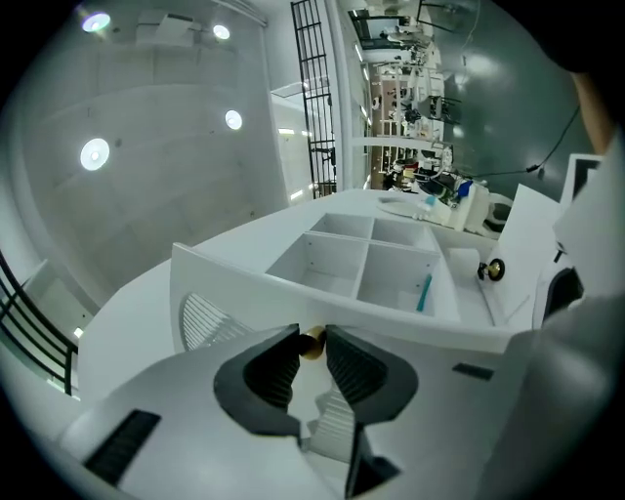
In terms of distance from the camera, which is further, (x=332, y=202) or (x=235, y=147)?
(x=235, y=147)

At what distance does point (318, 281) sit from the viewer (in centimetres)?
77.5

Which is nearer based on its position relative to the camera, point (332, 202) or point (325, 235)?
point (325, 235)

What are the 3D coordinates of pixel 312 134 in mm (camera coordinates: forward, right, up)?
(4214, 75, 3981)

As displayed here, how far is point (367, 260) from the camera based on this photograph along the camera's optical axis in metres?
0.648

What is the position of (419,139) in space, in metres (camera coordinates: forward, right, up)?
(2.679, 2.744, 2.854)

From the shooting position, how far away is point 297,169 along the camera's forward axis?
524.0 cm

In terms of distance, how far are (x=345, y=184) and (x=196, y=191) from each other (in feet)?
15.077

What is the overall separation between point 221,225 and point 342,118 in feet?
16.418

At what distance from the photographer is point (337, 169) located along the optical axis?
13.885 ft

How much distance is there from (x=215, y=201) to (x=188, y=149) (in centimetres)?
178.0

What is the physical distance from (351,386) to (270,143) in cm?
617.4

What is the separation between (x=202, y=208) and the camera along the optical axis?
387.2 cm

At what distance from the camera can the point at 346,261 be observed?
2.312ft

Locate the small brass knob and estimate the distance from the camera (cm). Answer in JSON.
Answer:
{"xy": [312, 342], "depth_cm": 10.1}

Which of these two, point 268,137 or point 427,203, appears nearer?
point 427,203

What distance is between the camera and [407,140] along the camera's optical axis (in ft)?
9.260

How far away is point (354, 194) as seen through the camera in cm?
218.8
